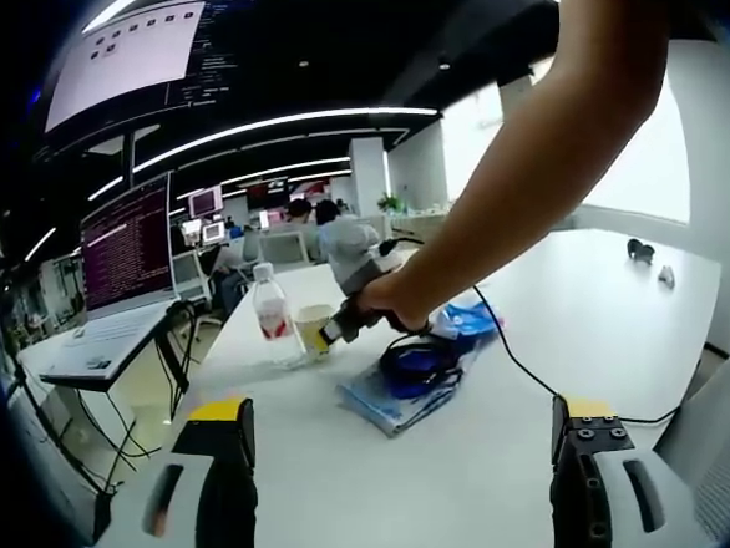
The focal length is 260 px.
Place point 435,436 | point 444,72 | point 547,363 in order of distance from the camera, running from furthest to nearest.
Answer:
1. point 444,72
2. point 547,363
3. point 435,436

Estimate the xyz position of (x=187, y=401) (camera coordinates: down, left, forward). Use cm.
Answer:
(20.7, 31.1, 33.6)

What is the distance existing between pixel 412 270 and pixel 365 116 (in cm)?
537.5

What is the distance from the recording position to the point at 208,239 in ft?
10.159

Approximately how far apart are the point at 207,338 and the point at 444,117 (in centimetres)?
502.4

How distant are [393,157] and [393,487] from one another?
7.489 m

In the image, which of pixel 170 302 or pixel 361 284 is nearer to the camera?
pixel 361 284

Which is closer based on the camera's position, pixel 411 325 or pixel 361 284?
pixel 411 325

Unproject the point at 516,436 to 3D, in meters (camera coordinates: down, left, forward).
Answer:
(0.176, -0.160, 0.211)

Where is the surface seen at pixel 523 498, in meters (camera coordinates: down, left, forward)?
(0.199, -0.135, 0.137)

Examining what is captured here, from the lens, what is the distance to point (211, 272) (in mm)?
2476

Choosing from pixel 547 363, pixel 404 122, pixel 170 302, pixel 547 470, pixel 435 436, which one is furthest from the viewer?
pixel 404 122

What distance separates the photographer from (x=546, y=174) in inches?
5.94

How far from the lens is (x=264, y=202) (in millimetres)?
3261

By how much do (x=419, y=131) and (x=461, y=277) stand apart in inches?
234.49

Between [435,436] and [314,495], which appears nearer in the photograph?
[314,495]

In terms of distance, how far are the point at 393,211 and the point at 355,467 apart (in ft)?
12.325

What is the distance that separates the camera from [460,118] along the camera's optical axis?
146.10 inches

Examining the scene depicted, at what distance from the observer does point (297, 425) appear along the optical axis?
0.289 metres

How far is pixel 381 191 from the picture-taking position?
5.883 m

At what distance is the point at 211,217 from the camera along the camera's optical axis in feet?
10.384

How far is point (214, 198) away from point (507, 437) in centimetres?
360.3

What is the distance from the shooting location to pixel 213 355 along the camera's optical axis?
19.21 inches
